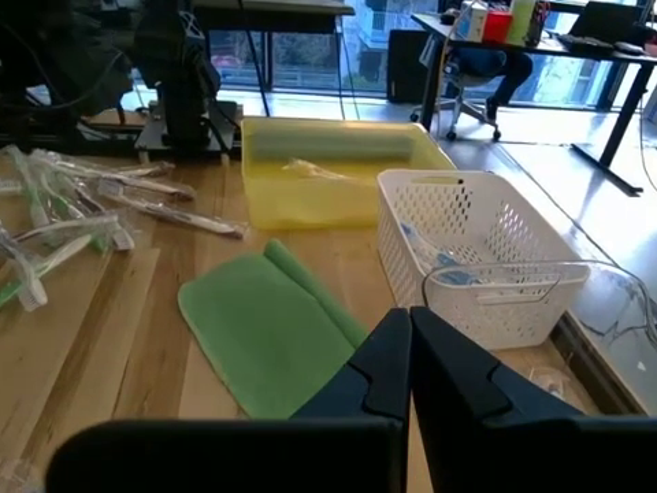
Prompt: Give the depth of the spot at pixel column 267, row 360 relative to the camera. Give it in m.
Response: 0.352

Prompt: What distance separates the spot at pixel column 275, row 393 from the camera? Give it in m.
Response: 0.329

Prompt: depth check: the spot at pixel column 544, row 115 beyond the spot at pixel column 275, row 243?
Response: yes

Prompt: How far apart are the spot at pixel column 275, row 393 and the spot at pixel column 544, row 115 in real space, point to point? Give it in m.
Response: 4.089

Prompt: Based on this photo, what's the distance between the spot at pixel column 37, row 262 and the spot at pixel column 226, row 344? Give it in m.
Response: 0.188

